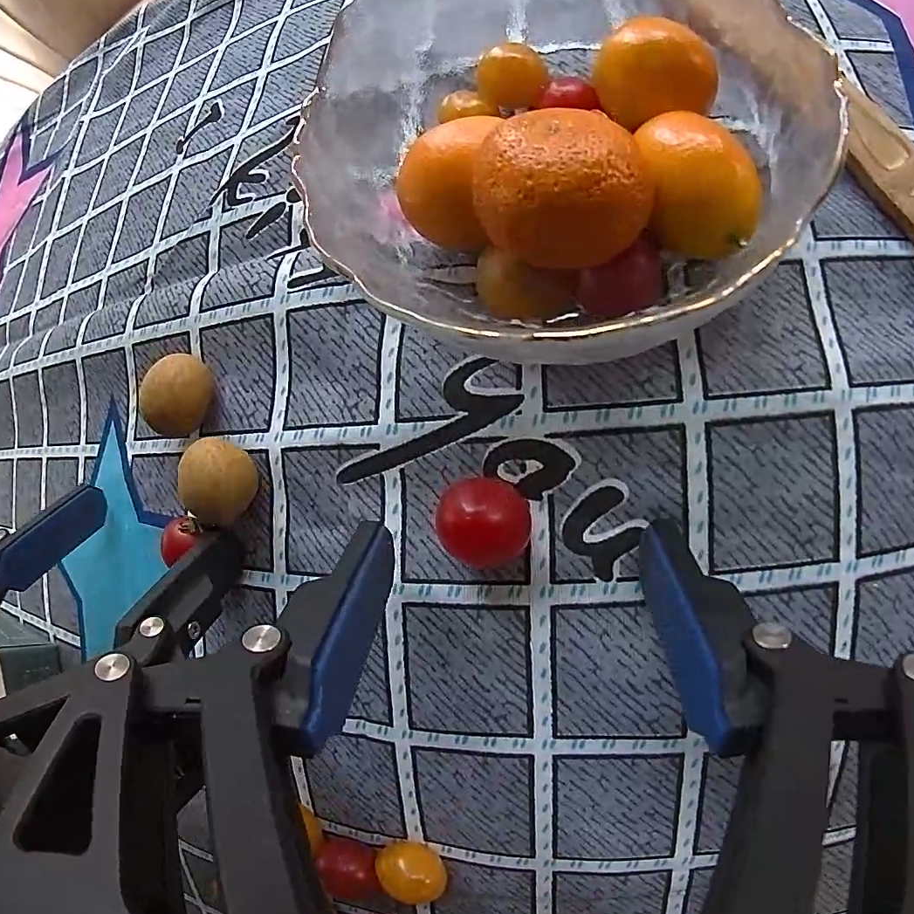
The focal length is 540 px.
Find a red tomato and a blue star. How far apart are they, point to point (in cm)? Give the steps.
Red tomato: pixel (481, 517), depth ~ 11.7 cm
Blue star: pixel (117, 564), depth ~ 16.2 cm
Offset across the image ~ 15.5 cm
Depth offset = 16.2 - 11.7 = 4.5 cm
Distance = sqrt(offset across the image**2 + depth offset**2) = sqrt(15.5**2 + 4.5**2) = 16.1 cm
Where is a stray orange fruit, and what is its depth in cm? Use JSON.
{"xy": [656, 67], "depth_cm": 11.4}
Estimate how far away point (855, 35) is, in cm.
13.7
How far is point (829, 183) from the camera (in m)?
0.085
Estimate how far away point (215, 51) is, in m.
0.211
